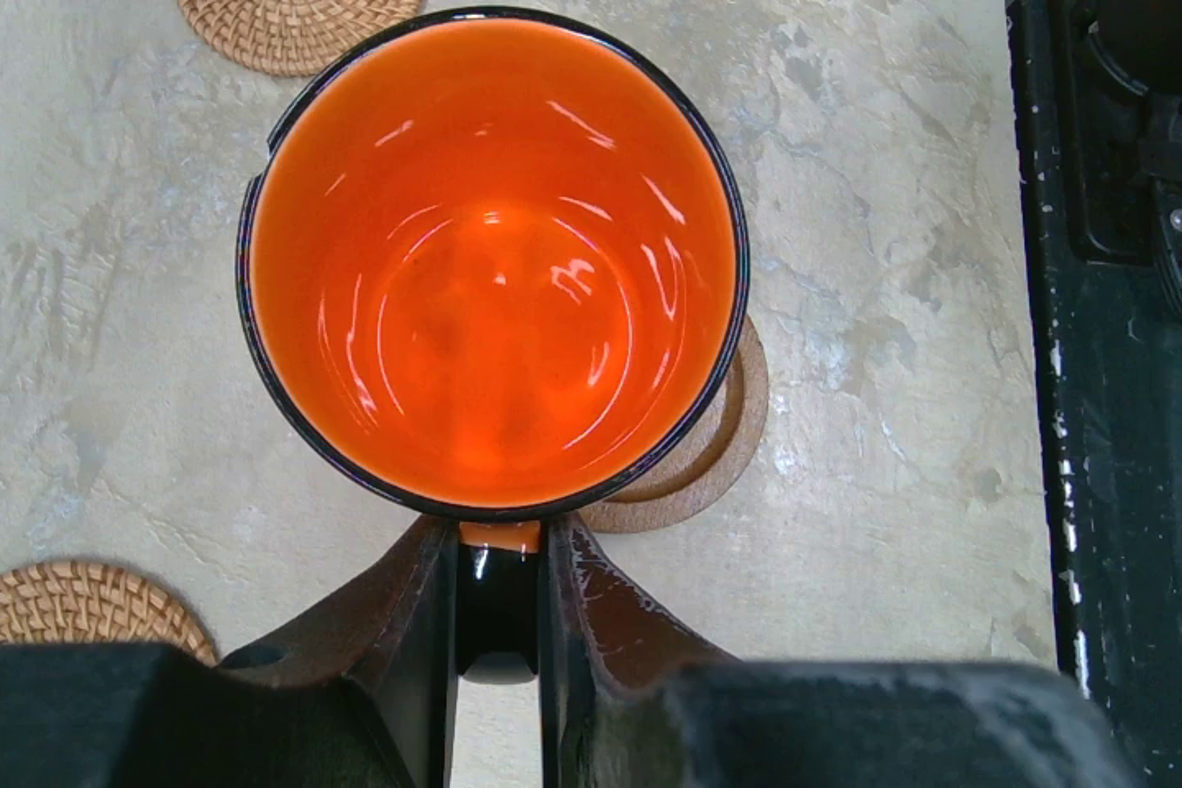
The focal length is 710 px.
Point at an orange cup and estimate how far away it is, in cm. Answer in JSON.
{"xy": [494, 250], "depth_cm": 14.8}
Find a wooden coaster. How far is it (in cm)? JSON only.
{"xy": [688, 480], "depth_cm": 24.9}
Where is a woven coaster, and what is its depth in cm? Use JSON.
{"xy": [64, 600], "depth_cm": 22.4}
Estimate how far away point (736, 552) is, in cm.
25.2
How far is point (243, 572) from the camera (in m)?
0.235
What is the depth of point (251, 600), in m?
0.234
